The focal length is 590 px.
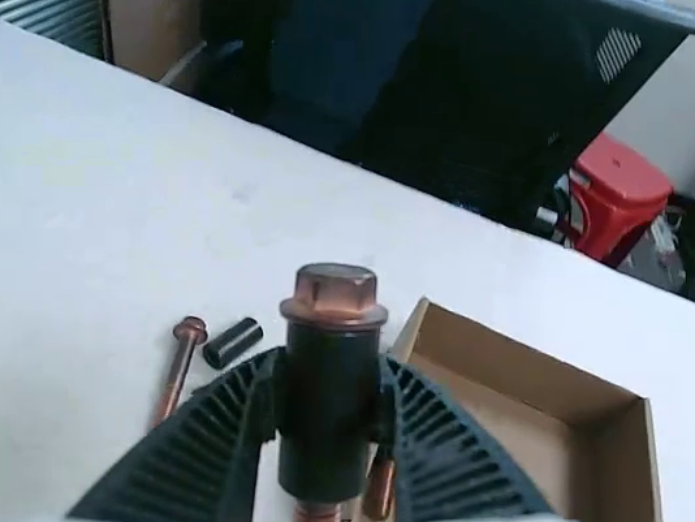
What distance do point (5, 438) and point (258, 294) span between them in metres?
0.170

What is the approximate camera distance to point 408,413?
0.107 metres

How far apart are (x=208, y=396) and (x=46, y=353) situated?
0.255 meters

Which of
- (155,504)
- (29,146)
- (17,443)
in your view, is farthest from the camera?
(29,146)

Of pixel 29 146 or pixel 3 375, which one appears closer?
pixel 3 375

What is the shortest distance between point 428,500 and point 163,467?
0.041 m

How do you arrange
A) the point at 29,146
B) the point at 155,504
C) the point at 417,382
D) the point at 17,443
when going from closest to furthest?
the point at 155,504 → the point at 417,382 → the point at 17,443 → the point at 29,146

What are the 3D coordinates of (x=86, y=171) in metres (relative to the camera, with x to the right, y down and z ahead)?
(-0.200, -0.069, 0.452)

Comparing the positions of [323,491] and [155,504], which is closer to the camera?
[155,504]

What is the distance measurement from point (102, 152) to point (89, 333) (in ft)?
0.639

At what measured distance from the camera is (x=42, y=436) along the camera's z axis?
0.289m

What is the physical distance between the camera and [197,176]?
0.489m

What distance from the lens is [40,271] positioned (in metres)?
0.361

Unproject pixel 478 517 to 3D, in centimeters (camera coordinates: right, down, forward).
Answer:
(1.8, 3.6, 8.1)

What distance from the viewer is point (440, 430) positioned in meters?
0.101

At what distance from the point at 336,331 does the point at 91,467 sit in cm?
22.7

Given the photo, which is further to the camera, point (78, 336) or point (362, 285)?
point (78, 336)

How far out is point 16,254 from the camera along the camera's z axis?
1.199ft

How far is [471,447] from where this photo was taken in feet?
0.315

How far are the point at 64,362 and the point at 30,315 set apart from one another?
0.039 meters

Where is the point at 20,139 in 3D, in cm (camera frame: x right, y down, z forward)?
(-25.4, -9.4, 45.8)

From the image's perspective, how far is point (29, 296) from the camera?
345mm

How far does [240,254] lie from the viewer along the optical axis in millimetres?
426
